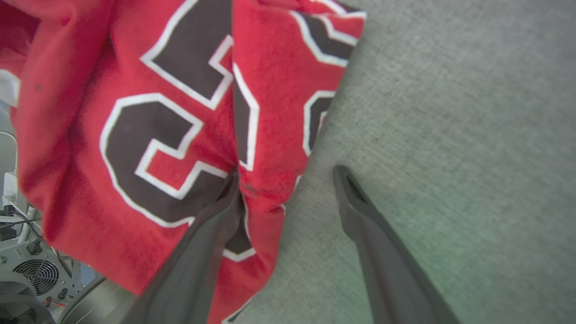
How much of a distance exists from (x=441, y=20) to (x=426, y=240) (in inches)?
2.99

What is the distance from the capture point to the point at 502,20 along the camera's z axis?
64 mm

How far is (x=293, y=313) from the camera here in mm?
104

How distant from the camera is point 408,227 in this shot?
0.264 ft

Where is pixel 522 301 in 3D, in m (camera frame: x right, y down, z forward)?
(0.086, 0.052, 0.073)

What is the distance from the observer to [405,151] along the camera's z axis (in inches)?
3.02

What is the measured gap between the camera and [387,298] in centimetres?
5.8

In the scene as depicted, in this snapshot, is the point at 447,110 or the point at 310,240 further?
the point at 310,240

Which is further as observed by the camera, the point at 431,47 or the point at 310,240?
the point at 310,240

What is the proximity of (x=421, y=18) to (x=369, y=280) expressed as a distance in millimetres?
86

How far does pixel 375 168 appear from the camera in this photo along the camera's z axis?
0.265 feet

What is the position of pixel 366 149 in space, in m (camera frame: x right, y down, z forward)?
(0.029, -0.004, 0.081)

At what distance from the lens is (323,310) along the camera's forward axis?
0.098 metres

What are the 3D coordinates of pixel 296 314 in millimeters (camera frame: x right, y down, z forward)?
(5, 74, 103)

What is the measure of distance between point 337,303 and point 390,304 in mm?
46

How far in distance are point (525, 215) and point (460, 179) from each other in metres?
0.024

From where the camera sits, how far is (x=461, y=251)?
0.076 meters

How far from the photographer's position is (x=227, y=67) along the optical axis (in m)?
0.089

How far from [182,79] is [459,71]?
103 millimetres
